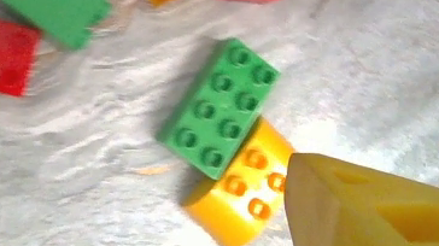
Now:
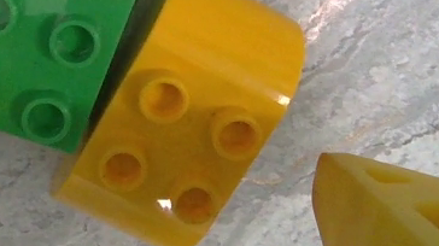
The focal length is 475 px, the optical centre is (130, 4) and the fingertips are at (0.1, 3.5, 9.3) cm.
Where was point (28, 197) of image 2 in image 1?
[166, 212]
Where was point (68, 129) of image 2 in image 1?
[225, 165]
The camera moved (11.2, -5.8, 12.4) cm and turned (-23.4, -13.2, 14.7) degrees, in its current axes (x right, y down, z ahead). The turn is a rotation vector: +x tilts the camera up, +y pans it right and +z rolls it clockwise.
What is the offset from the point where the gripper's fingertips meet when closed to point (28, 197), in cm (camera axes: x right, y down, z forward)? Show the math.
Same point in image 1: (166, 212)
Lens distortion: small
Without the rotation = (166, 212) rotated by (23.4, 13.2, -14.7) degrees = (299, -17)
Shift in x = 299 − 28 = 271 px
Pixels from centre = 299 − 130 = 169 px
Depth = (focal length × move right − pixels from centre × move ahead) ÷ shift = (475 × 11.2 − 169 × 12.4) ÷ 271 = (5320 − 2095.6) ÷ 271 = 3224.4 ÷ 271 = 11.9 cm
Right of the camera = (x − centre x) × depth ÷ focal length = (28 − 130) × 11.9 ÷ 475 = -2.6 cm
Down from the camera = (y − centre y) × depth ÷ focal length = (197 − 4) × 11.9 ÷ 475 = 4.8 cm
From the fingertips = (right, down, depth) − fingertips = (-2.6, 4.8, 11.9) − (0.1, 3.5, 9.3) = (-2.7, 1.3, 2.6) cm
Between the fingers? no
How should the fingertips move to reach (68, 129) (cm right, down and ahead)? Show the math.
Same point in image 1: (225, 165)
Lens distortion: small
Without the rotation = (225, 165) rotated by (23.4, 13.2, -14.7) degrees = (355, -74)
Shift in x = 355 − 68 = 287 px
Pixels from centre = 355 − 130 = 225 px
Depth = (focal length × move right − pixels from centre × move ahead) ÷ shift = (475 × 11.2 − 225 × 12.4) ÷ 287 = (5320 − 2790) ÷ 287 = 2530 ÷ 287 = 8.8 cm
Right of the camera = (x − centre x) × depth ÷ focal length = (68 − 130) × 8.8 ÷ 475 = -1.1 cm
Down from the camera = (y − centre y) × depth ÷ focal length = (129 − 4) × 8.8 ÷ 475 = 2.3 cm
From the fingertips = (right, down, depth) − fingertips = (-1.1, 2.3, 8.8) − (0.1, 3.5, 9.3) = (-1.2, -1.2, -0.5) cm
Between the fingers? maybe
